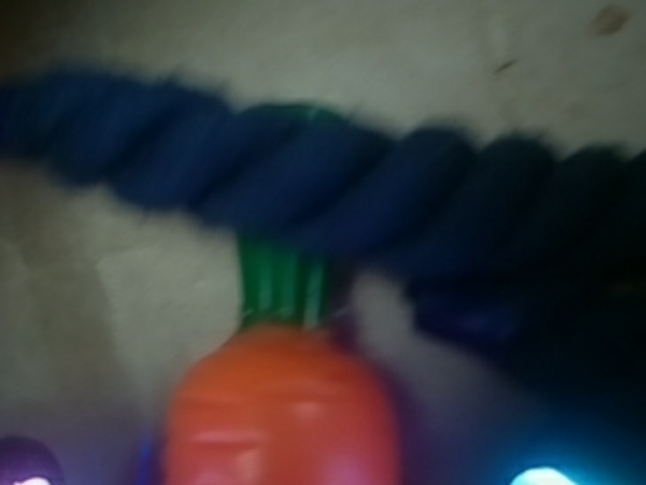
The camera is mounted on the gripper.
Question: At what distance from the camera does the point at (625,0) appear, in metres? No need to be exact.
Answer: 0.11 m

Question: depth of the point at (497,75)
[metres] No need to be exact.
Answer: 0.11 m

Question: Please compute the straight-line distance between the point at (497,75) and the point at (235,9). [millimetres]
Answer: 55 mm

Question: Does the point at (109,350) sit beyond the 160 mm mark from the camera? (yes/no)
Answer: No

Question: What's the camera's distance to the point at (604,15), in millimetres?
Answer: 108 mm

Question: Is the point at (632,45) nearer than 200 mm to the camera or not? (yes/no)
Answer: Yes

